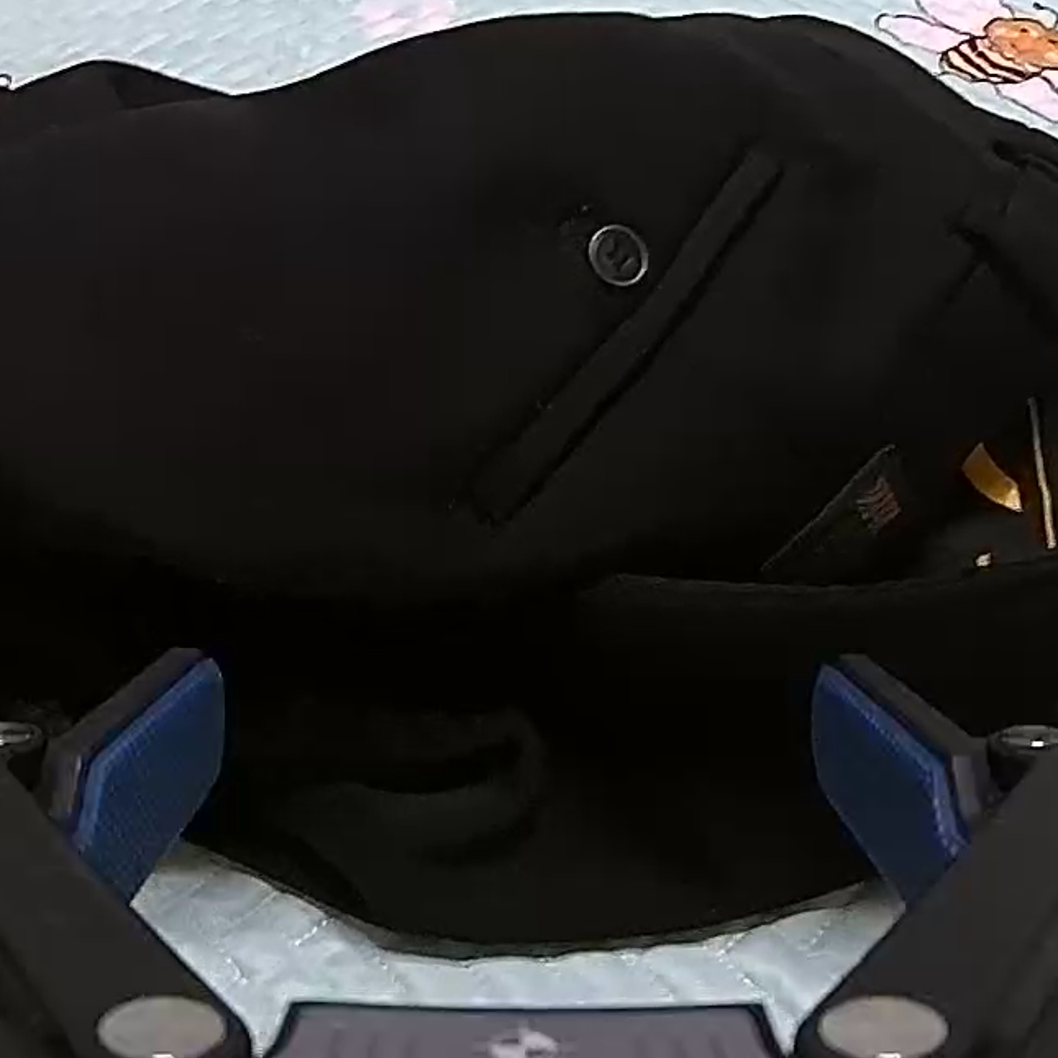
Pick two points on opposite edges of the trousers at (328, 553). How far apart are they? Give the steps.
Real size ≈ 22.5 cm
Edge pixels: (277, 86), (369, 928)
Size in the image = √((369 − 277)² + (928 − 86)²) = 847 px
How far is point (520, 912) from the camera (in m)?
0.292
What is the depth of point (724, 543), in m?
0.307
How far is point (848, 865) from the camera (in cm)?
28.9
